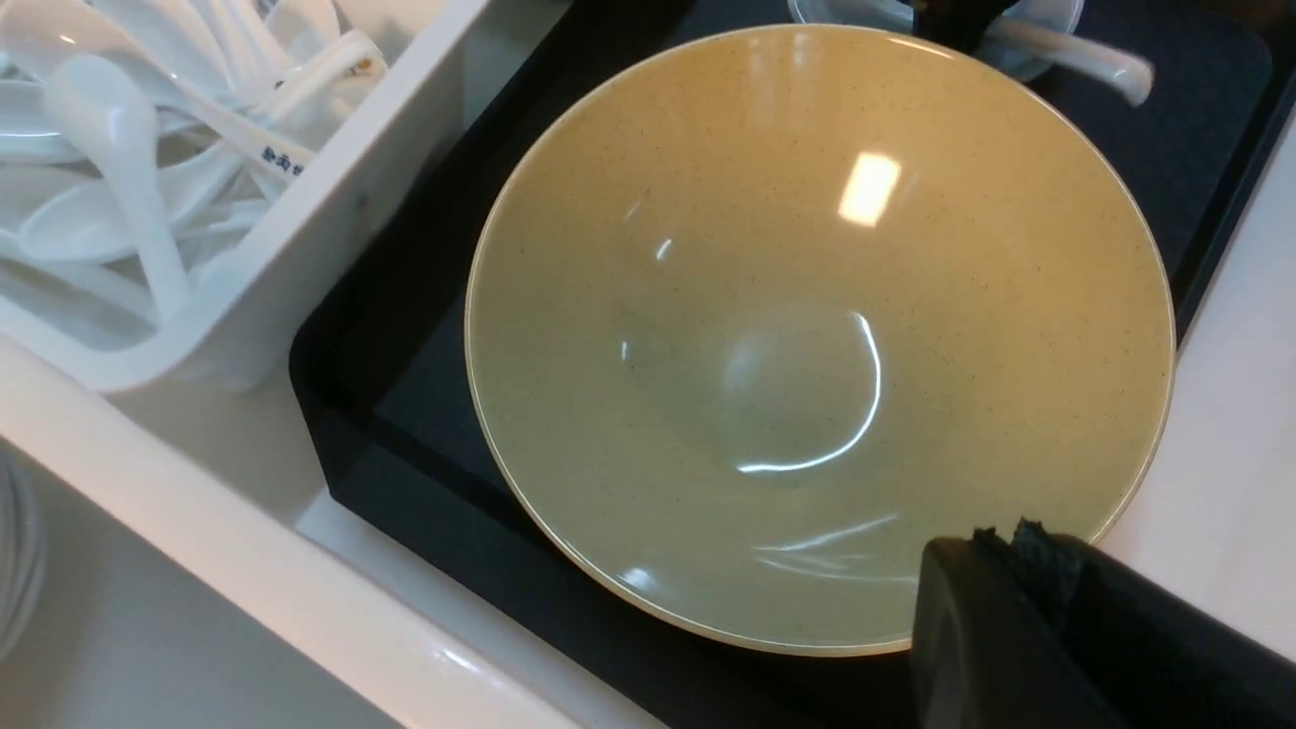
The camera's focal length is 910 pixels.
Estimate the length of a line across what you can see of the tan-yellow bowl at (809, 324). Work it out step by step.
Real size ~ 21.7 cm
Opposite edges: (518, 500), (1107, 164)
Size in the image = sqrt((1107 - 518)**2 + (500 - 164)**2) = 678 px
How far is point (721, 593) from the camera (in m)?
0.28
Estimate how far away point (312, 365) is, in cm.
37.7
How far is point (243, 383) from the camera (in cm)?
38.0
